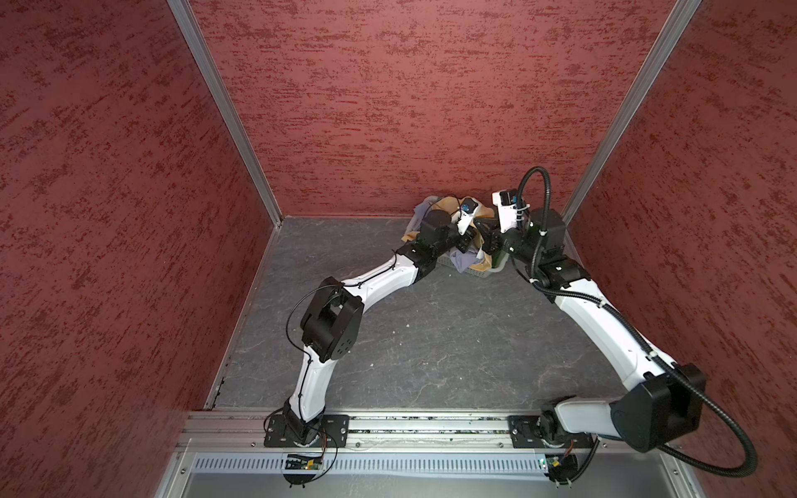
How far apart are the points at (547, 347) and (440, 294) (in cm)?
36.1
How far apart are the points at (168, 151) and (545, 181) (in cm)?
83.0
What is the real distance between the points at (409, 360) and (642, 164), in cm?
88.8
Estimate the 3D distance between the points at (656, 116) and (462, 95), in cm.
54.4
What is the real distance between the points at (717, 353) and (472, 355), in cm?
54.6
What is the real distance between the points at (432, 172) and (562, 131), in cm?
45.0
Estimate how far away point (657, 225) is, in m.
0.825
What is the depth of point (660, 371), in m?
0.417
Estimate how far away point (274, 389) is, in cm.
81.6
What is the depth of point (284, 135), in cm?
99.9
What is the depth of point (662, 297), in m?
0.802
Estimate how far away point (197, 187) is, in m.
0.804
